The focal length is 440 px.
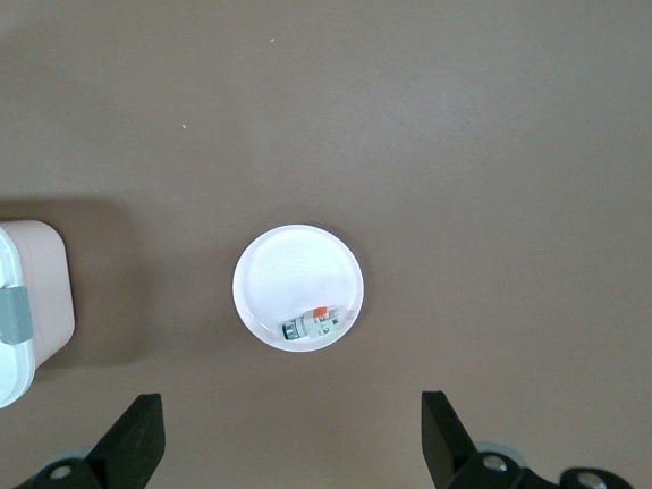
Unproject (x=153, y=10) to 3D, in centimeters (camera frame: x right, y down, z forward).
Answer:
(-23.1, -31.3, 57.7)

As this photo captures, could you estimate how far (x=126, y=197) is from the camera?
620mm

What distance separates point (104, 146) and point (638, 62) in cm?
72.7

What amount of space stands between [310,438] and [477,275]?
1.155 feet

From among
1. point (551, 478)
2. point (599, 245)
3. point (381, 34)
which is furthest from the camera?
point (551, 478)

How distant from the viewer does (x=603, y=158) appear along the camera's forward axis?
0.59 meters

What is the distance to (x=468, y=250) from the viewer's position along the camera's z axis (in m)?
0.62

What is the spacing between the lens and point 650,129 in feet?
1.91

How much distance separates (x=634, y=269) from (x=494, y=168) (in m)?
0.24

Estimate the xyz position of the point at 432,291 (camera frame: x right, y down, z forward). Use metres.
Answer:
(0.152, 0.066, 0.628)

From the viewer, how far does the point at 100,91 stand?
23.49 inches

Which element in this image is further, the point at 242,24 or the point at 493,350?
the point at 493,350

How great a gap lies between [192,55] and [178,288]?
12.88 inches

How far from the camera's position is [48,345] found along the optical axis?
0.57 metres

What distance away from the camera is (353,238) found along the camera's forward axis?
2.032 feet

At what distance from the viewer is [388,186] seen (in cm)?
60.6

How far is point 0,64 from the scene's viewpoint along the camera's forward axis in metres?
0.59

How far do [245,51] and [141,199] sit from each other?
25.1 cm

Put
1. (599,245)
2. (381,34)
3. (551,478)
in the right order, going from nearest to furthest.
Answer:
(381,34), (599,245), (551,478)

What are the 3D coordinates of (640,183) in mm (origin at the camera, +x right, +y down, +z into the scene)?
(426, -83, 594)

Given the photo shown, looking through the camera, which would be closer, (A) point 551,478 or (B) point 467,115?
(B) point 467,115

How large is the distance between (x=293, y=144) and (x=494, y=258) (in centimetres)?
32.3
